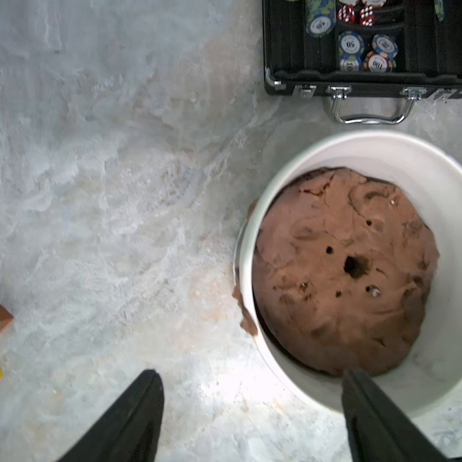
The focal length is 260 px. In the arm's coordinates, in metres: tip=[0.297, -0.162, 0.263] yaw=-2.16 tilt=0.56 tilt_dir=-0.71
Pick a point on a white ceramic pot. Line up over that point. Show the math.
White ceramic pot: at (389, 156)
Where the gripper would land: (243, 321)
Offset right in the image ≈ 0.130 m
Offset up in the image ≈ 0.126 m
Image right, in the arm's axes = (cos(yaw), sin(yaw)) = (cos(-2.16), sin(-2.16)) = (-0.556, -0.831)
Image up, in the arm's axes = (-sin(yaw), cos(yaw)) = (0.831, -0.556)
Move = offset right × image right + offset up × image up = 0.130 × (-0.556, -0.831) + 0.126 × (0.831, -0.556) = (0.032, -0.178) m
New position = tip + move = (0.297, -0.162) + (0.032, -0.178) = (0.329, -0.340) m
Length of the move = √(0.032² + (-0.178)²) = 0.181 m
Lined up before the move (within 0.02 m)? 0.181 ≥ 0.02, so no
